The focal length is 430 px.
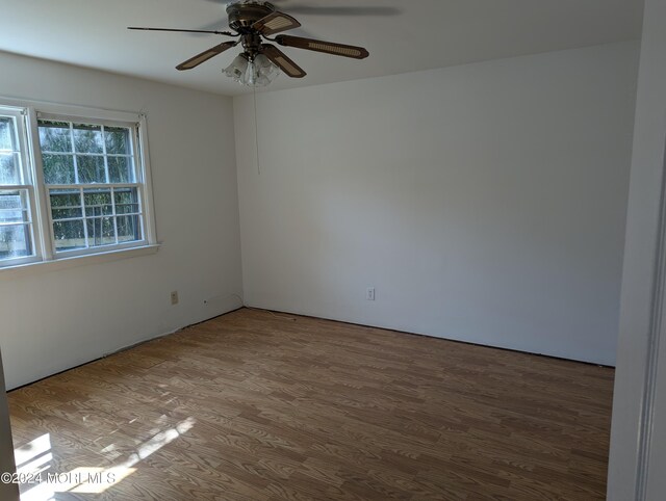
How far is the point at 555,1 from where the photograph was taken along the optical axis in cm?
231

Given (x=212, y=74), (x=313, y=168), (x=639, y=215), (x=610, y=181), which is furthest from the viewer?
(x=313, y=168)

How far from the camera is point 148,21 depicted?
8.14 feet

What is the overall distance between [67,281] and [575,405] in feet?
12.3

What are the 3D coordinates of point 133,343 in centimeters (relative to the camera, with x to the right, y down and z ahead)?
(-180, 84, 389)

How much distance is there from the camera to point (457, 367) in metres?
3.35

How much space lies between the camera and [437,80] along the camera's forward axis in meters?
3.67

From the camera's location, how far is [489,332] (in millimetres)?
3746

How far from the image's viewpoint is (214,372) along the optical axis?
10.9 ft

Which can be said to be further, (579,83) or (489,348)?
(489,348)

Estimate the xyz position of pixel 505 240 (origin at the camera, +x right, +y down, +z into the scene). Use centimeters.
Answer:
(143, -8, 357)

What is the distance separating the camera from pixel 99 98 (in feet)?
11.6

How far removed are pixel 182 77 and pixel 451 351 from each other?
131 inches

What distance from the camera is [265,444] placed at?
2393mm

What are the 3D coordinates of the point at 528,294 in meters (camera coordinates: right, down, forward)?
(1.60, 0.36, 3.54)

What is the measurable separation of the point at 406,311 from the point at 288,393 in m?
1.56

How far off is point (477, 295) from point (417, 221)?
0.83 m

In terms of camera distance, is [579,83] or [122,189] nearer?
[579,83]

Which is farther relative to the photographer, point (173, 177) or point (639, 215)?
point (173, 177)

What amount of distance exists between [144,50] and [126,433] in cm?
251

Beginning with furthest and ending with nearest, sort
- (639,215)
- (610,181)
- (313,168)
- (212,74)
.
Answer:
(313,168) > (212,74) > (610,181) > (639,215)

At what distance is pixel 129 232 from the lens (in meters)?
3.91

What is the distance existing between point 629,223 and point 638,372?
204 millimetres
